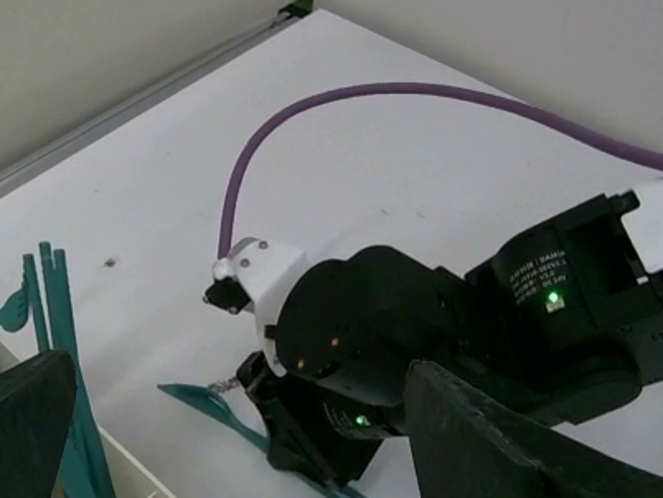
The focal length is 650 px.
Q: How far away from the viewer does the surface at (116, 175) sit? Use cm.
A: 66.3cm
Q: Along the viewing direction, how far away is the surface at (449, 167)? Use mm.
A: 739mm
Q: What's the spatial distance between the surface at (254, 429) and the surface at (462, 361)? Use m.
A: 0.251m
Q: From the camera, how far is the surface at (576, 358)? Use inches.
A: 11.1in
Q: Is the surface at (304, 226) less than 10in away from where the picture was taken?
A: No
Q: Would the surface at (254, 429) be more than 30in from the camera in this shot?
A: No
